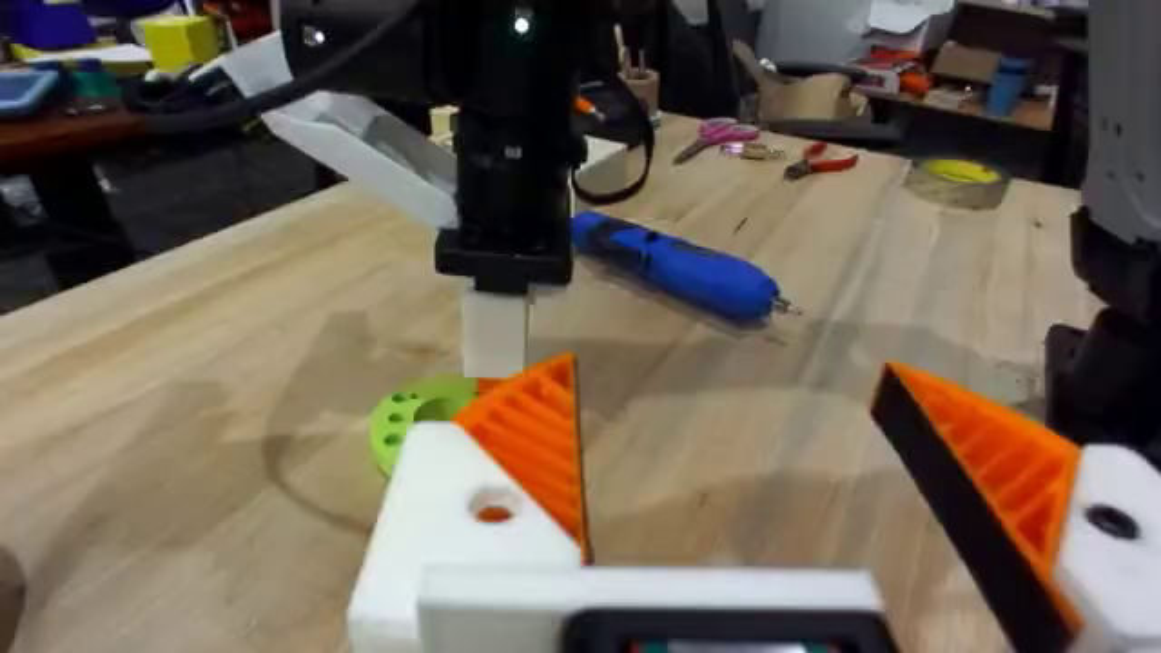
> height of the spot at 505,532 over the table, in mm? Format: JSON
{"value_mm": 197}
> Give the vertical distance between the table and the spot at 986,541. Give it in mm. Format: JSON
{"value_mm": 185}
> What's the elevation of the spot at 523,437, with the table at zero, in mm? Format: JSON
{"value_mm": 179}
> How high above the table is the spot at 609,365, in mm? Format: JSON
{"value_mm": 0}
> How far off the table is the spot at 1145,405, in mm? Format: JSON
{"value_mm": 43}
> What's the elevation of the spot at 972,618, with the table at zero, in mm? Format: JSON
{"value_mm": 0}
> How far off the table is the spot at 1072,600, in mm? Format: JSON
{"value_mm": 191}
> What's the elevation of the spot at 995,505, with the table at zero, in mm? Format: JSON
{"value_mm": 191}
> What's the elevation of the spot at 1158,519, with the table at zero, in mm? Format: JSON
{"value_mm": 178}
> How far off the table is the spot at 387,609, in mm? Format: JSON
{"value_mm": 195}
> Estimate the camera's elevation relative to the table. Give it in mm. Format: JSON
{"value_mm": 283}
